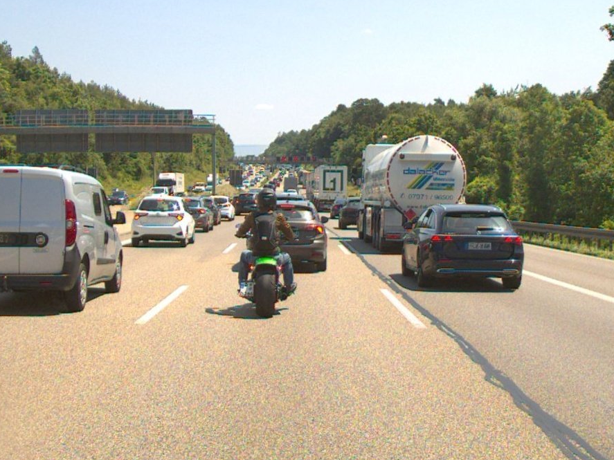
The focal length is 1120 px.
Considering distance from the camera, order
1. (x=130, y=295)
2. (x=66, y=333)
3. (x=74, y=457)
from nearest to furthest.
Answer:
(x=74, y=457) < (x=66, y=333) < (x=130, y=295)

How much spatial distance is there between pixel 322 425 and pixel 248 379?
197cm

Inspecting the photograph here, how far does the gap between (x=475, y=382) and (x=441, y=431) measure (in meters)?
2.20

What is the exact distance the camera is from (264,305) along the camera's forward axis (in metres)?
14.5

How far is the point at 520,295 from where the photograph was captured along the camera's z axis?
61.0 ft

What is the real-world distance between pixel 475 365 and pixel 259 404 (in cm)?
279

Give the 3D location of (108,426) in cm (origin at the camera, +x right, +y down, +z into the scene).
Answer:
(-134, 126, 758)

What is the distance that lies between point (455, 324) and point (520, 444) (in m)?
7.08

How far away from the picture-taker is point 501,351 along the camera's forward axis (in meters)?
11.6

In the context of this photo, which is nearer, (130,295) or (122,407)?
(122,407)

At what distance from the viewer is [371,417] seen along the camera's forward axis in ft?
26.1

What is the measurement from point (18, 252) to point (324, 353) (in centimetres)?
501

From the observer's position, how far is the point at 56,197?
47.4ft

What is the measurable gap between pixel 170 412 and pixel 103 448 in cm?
119

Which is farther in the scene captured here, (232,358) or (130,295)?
(130,295)

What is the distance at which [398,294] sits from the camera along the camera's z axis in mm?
18607

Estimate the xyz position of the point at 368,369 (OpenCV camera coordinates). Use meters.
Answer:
(0.57, 1.22, 10.32)

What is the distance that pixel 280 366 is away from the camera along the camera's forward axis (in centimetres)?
1035

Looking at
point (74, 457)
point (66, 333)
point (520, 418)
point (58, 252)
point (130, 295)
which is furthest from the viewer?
point (130, 295)

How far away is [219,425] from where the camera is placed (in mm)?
7640

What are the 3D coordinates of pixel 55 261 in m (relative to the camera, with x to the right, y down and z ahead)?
(-3.23, 0.39, 14.45)

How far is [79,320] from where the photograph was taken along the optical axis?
14.2m
